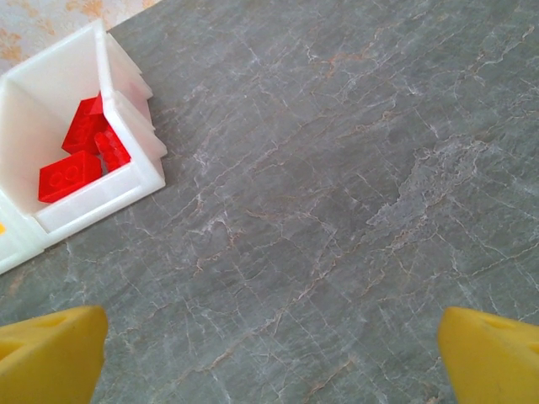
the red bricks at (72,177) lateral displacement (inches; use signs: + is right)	-7
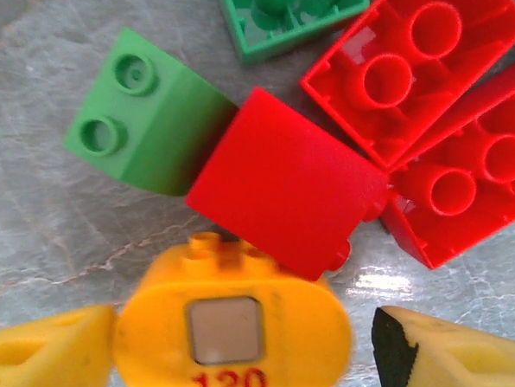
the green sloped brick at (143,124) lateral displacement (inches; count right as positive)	-1
